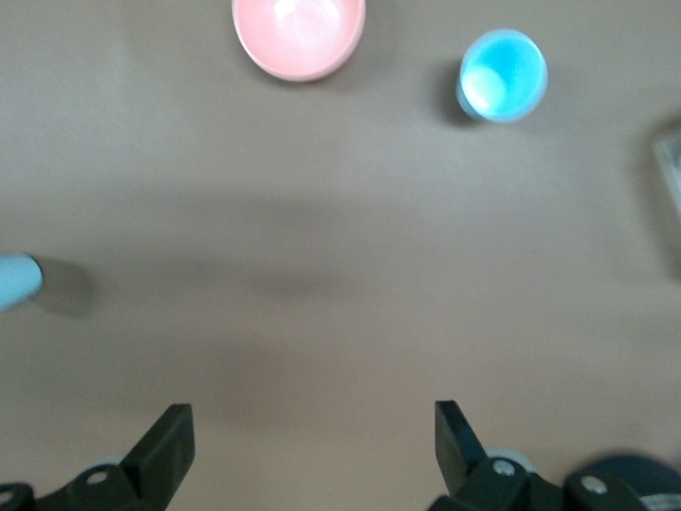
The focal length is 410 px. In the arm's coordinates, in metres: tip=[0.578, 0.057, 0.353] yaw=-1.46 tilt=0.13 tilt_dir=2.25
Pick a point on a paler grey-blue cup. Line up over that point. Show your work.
Paler grey-blue cup: pixel (504, 73)
Where the gripper would land: (364, 251)
Gap right in the image ~ 0.155 m
Gap up in the image ~ 0.202 m
Image right, in the arm's axes = (cos(yaw), sin(yaw)) = (cos(-1.46), sin(-1.46)) = (0.111, -0.994)
Image up, in the arm's axes = (-sin(yaw), cos(yaw)) = (0.994, 0.111)
Move = gap right * image right + gap up * image up = 0.155 * (0.111, -0.994) + 0.202 * (0.994, 0.111) = (0.218, -0.132) m
Target = tip + move = (0.578, 0.057) + (0.218, -0.132) = (0.796, -0.075) m
Distance to move = sqrt(0.218**2 + (-0.132)**2) = 0.255 m
Lined up to begin with (within 0.02 m)? 0.255 >= 0.02, so no
